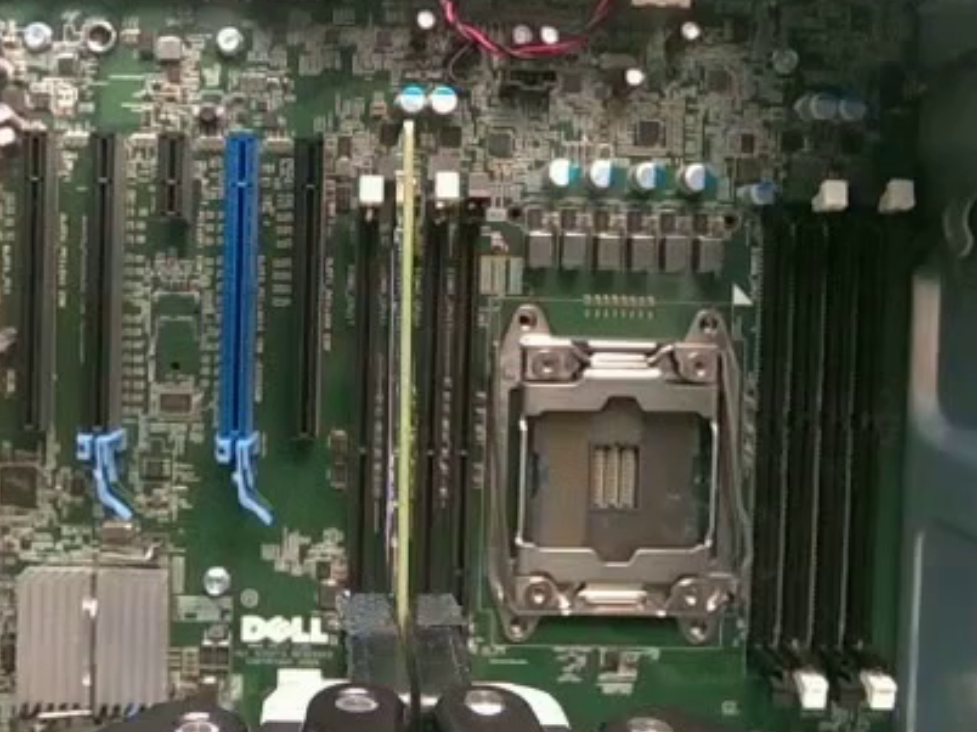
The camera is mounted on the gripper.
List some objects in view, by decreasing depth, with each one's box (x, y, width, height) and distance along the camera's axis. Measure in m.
black memory slot: [812, 216, 56, 455], 0.292 m
black memory slot: [749, 212, 46, 452], 0.291 m
black memory slot: [348, 212, 38, 379], 0.291 m
black memory slot: [783, 219, 46, 438], 0.290 m
black memory slot: [413, 207, 39, 386], 0.290 m
black memory slot: [440, 199, 41, 411], 0.290 m
black memory slot: [292, 136, 34, 304], 0.286 m
blue expansion slot: [214, 134, 58, 391], 0.283 m
black memory slot: [83, 131, 39, 302], 0.283 m
black memory slot: [17, 129, 41, 304], 0.283 m
blue plastic clip: [75, 428, 59, 92], 0.277 m

